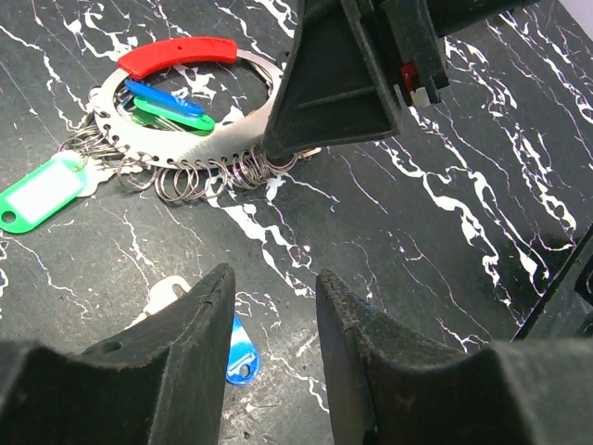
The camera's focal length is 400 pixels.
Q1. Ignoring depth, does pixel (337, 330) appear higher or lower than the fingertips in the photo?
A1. Lower.

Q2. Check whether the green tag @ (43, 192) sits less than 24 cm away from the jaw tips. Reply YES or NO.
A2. YES.

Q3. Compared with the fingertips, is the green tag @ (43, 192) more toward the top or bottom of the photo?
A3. Top.

